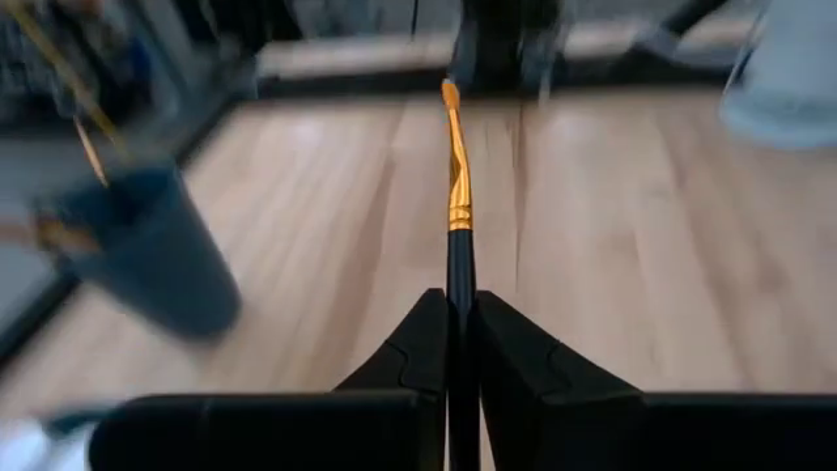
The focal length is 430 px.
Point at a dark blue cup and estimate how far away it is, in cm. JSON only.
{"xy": [158, 267], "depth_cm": 24.6}
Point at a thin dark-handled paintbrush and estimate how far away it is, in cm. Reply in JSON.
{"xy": [463, 383], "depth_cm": 8.8}
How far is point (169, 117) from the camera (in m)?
2.465
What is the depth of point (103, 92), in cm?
241.5
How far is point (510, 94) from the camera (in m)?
0.507
